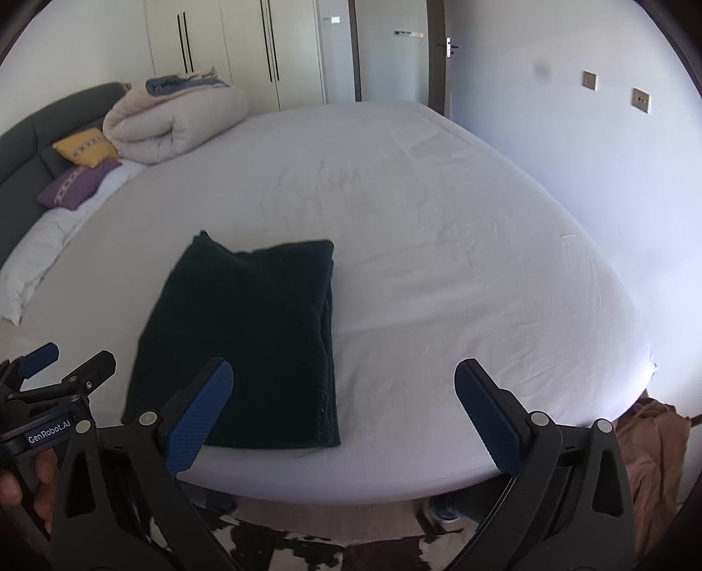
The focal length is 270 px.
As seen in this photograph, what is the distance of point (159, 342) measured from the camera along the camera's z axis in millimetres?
303

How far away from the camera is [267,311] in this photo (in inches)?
12.77

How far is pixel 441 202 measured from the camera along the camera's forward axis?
517mm

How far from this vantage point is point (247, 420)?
236 millimetres

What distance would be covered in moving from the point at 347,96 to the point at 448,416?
3.000 metres

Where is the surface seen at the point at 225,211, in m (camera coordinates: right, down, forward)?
(-0.280, -0.174, 0.581)

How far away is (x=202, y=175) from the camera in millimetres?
794

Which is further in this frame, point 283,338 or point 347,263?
point 347,263

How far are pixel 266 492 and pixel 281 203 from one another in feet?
1.774

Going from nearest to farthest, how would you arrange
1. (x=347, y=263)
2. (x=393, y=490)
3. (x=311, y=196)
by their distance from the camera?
(x=393, y=490)
(x=347, y=263)
(x=311, y=196)

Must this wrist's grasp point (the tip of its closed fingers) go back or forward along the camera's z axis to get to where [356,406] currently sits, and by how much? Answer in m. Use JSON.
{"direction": "forward", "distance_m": 0.129}

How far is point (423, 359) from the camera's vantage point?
0.946ft

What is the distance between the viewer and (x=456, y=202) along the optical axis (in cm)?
51.4

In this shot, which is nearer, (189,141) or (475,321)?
(475,321)

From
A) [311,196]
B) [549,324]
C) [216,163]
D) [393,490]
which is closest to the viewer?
[393,490]

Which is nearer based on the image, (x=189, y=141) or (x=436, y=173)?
(x=436, y=173)

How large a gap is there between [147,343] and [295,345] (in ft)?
0.736

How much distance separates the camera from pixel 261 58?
1.808 meters

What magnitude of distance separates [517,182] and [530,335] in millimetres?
460

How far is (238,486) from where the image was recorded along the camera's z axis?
0.207 metres

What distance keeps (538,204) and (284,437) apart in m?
0.646

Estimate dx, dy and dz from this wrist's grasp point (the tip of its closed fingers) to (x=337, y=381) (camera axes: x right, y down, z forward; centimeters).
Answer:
(-0.8, 6.8, 15.1)

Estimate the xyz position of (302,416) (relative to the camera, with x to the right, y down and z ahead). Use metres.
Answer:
(-0.040, 0.126, 0.234)

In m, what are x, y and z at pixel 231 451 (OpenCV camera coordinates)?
(-0.118, 0.174, 0.225)

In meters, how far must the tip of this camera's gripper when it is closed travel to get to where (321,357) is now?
0.155

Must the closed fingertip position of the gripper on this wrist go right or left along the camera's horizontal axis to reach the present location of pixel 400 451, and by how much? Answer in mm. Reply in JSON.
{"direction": "right", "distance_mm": 53}

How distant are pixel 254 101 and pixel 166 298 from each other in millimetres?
2562
